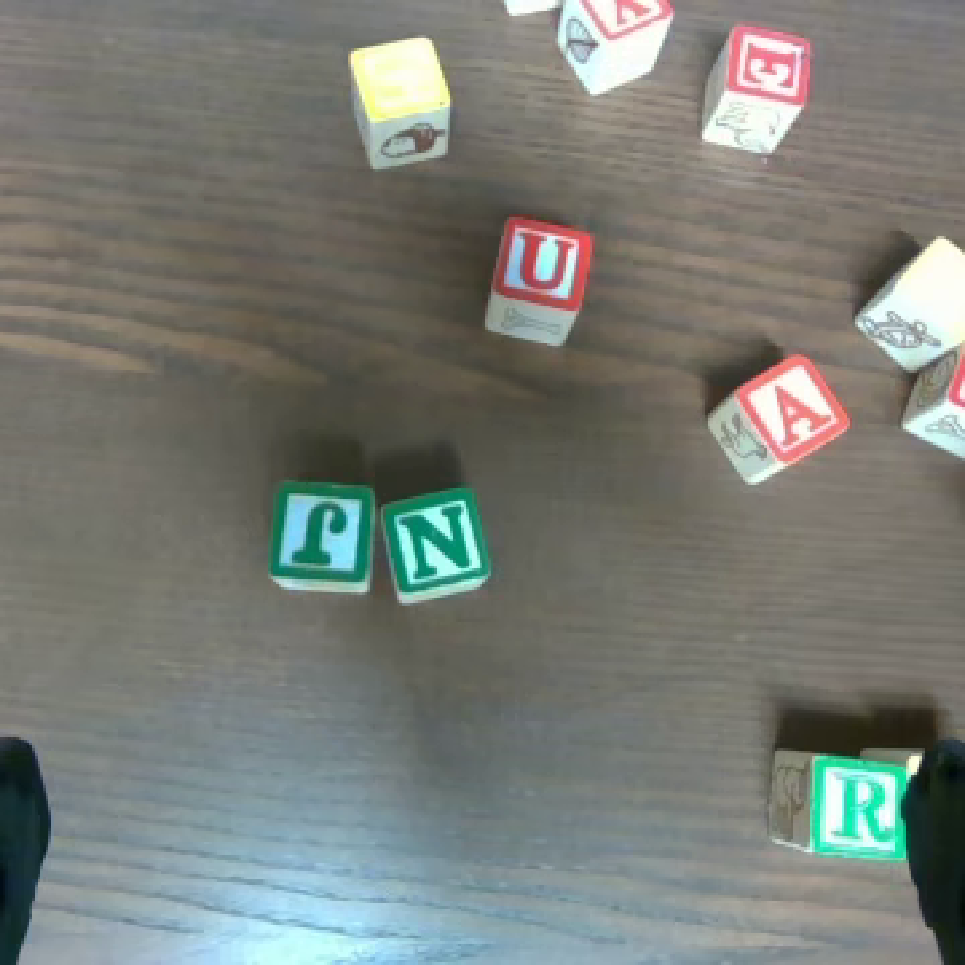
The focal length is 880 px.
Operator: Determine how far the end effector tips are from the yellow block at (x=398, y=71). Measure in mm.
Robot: 277 millimetres
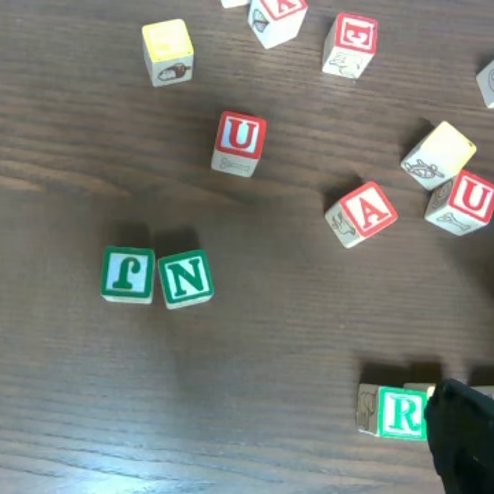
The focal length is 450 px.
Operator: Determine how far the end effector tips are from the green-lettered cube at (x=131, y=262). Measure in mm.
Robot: 180 millimetres
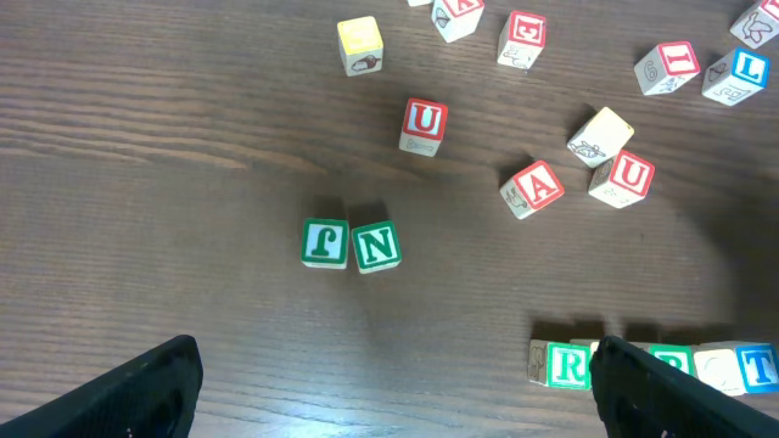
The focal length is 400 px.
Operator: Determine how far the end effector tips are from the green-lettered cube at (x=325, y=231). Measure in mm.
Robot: 180 millimetres
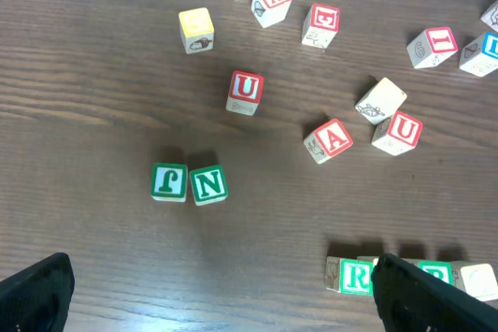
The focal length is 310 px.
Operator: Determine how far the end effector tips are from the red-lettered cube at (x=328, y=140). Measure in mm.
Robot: 223 millimetres
